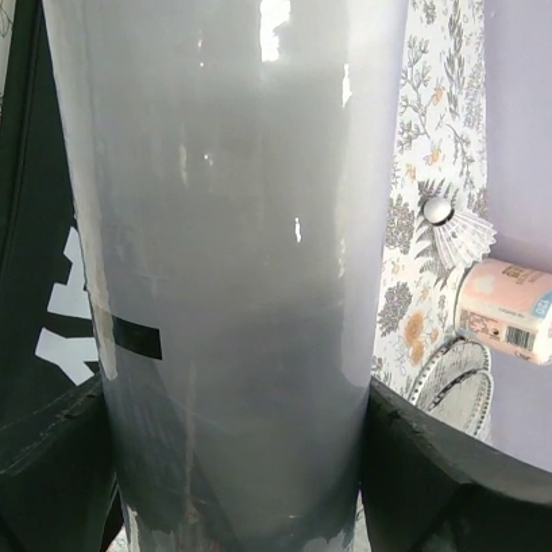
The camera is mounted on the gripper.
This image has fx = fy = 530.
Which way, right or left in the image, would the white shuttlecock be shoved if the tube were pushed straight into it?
right
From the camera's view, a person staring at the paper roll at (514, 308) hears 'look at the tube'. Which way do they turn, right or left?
left
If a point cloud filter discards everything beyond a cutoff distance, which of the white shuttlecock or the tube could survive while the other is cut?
the tube
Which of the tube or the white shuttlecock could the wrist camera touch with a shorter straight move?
the tube
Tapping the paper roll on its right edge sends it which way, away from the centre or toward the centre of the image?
toward the centre
